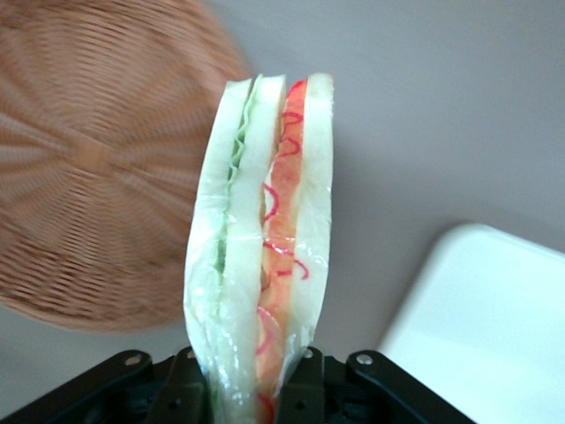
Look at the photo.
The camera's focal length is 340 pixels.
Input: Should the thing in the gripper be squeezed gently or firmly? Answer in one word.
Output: Gently
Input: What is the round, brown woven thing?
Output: It looks like a wicker basket or tray.
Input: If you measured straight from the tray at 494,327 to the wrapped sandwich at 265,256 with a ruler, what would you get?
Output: Looks like 312 mm.
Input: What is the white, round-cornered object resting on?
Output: It is resting on the grey surface.
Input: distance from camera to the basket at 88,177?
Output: The depth is 295 mm.
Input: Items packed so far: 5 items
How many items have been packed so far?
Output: 5 items
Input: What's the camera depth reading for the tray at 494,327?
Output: I'd estimate 324 mm.
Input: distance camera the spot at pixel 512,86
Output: Depth: 260 mm.
